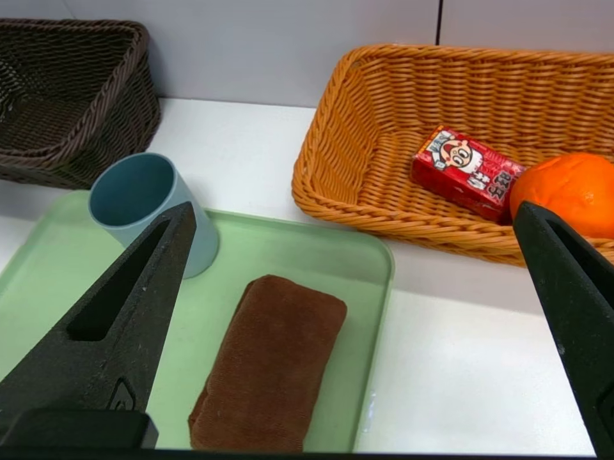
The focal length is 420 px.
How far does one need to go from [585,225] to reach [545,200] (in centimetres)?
3.0

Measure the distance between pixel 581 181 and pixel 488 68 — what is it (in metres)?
0.144

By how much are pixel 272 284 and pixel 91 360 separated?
9.48 inches

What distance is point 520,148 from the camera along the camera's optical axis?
0.396m

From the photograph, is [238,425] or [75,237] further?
[75,237]

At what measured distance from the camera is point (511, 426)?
0.284m

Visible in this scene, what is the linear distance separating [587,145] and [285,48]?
30.8 cm

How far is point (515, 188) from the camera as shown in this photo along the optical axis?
1.031 feet

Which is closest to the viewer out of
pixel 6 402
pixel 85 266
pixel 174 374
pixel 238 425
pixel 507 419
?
pixel 6 402

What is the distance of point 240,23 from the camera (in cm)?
42.1

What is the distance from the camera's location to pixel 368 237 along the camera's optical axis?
0.371 m

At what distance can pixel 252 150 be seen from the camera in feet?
1.545

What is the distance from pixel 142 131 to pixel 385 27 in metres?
0.291

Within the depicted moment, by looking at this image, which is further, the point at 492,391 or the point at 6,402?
the point at 492,391

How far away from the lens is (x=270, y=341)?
28.6 cm

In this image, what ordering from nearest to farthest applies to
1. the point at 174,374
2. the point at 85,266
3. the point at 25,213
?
the point at 174,374, the point at 85,266, the point at 25,213

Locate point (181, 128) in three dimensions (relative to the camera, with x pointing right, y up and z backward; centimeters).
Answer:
(-15.4, 12.4, -51.3)

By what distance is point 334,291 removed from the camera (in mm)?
360

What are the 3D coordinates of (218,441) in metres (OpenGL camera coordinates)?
(-0.056, -0.133, -0.260)

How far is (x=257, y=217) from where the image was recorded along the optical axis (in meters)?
0.406

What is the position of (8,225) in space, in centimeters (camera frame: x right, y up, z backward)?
(-34.0, 0.5, -47.8)

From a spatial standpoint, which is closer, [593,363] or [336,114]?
[593,363]

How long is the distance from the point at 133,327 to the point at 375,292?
0.290m
